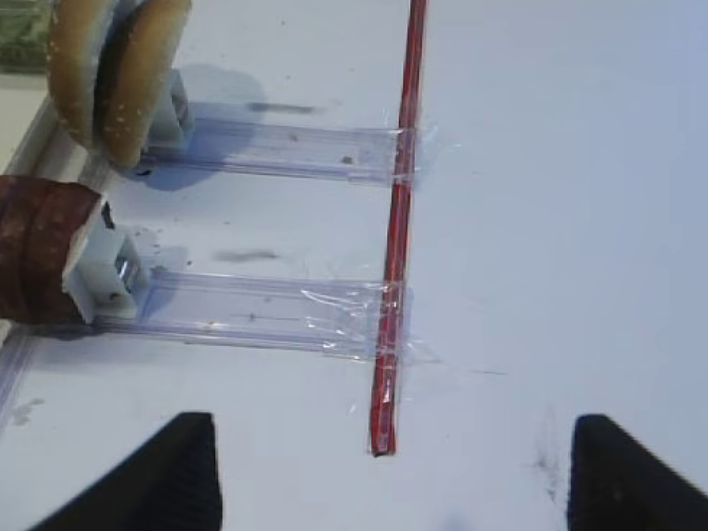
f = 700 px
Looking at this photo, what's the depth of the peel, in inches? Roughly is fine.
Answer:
not in view
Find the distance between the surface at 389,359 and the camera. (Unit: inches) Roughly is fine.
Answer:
approximately 13 inches
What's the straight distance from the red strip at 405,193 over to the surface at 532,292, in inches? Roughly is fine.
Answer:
approximately 4 inches
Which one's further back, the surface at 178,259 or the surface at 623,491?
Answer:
the surface at 178,259
